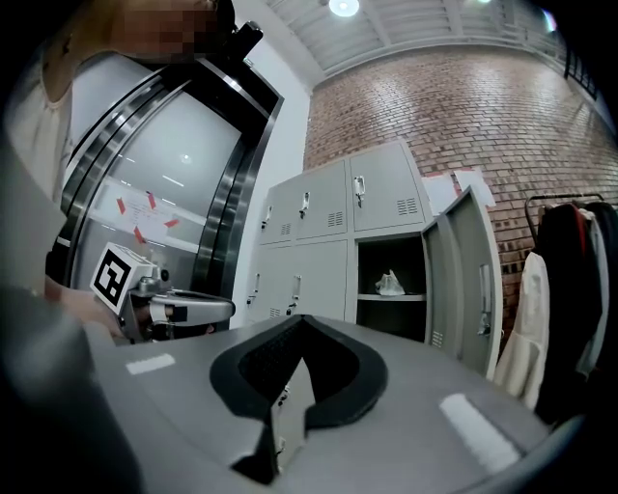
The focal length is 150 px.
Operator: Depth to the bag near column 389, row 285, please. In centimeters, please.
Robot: 48.0 cm.
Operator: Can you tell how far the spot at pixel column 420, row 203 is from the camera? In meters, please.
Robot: 0.449 m.
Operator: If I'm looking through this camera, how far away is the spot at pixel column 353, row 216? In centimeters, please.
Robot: 58.8 cm.
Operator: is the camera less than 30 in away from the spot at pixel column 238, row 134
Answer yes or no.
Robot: No.
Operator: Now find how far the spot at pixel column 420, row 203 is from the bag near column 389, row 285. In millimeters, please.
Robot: 323 mm.
